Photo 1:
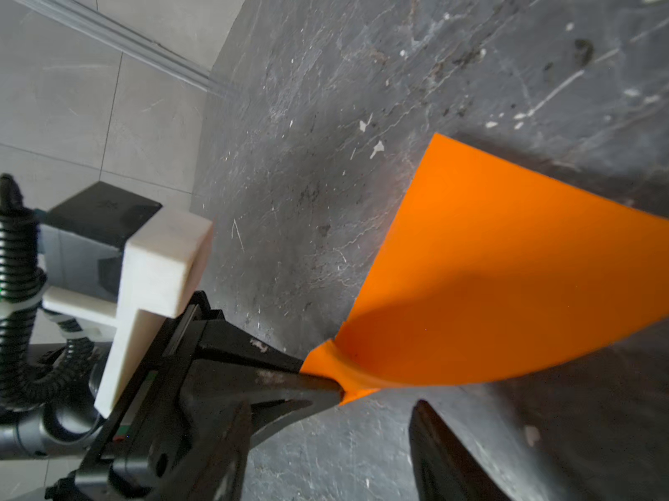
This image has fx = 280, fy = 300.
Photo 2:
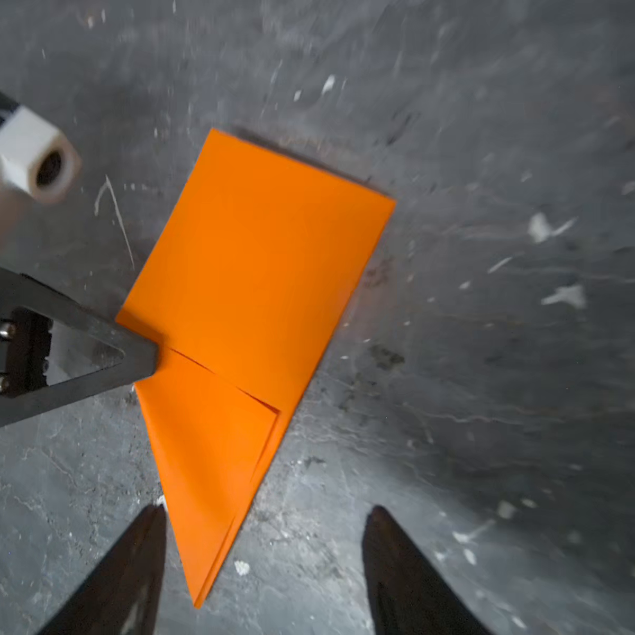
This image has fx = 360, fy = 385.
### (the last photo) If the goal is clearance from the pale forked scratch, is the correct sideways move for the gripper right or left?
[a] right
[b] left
a

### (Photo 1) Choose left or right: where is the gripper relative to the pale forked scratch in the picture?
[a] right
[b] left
b

